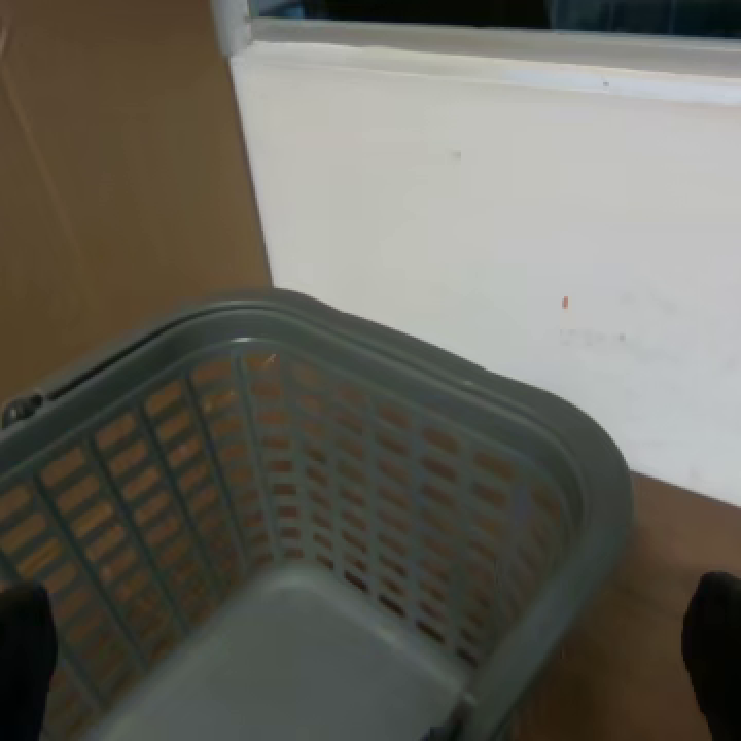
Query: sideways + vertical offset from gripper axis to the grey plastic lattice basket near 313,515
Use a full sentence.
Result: The in-plane displacement from the gripper axis to the grey plastic lattice basket near 313,515 amounts to 4.1 cm to the left and 24.6 cm down.
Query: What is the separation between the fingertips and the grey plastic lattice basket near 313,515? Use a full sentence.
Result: Measured at the fingertips, my distance to the grey plastic lattice basket near 313,515 is 41.5 cm.
